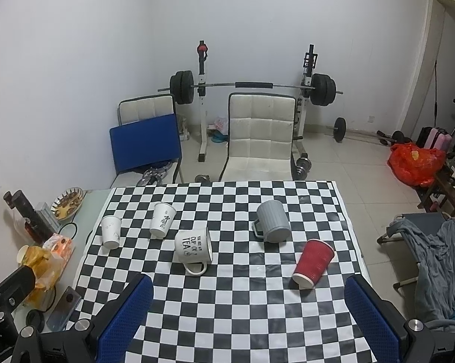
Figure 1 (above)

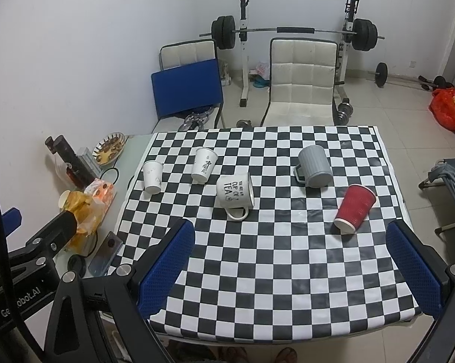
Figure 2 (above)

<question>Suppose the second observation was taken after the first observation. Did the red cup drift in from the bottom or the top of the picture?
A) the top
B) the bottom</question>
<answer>B</answer>
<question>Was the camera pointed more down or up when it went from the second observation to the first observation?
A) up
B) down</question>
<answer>A</answer>
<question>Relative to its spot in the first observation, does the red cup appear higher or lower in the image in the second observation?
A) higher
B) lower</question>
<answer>A</answer>
